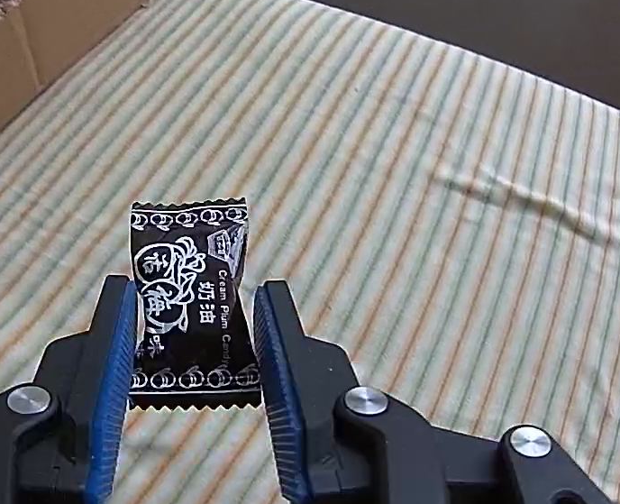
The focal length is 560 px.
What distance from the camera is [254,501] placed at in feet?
0.572

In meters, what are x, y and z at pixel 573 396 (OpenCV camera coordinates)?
(0.109, 0.062, 0.204)

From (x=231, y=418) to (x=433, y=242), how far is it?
0.110 meters

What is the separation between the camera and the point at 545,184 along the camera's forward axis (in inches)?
10.00

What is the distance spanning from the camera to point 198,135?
0.250 meters

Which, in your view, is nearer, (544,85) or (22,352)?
(22,352)

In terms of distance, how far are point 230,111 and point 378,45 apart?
0.096 metres

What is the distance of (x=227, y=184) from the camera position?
23.9 cm

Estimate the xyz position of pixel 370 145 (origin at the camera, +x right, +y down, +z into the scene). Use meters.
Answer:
(0.029, -0.049, 0.256)

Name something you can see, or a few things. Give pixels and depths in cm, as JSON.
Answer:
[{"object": "black plum candy", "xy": [190, 306], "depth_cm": 11.9}]

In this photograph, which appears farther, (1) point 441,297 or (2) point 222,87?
(2) point 222,87

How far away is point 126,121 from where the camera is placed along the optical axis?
251 mm

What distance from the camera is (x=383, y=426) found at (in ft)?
0.265

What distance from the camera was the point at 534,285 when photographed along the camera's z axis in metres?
0.228

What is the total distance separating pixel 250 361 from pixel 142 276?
3.1cm

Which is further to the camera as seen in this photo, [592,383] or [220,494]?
[592,383]

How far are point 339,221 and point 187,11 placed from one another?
6.33 inches

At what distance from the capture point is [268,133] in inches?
10.01
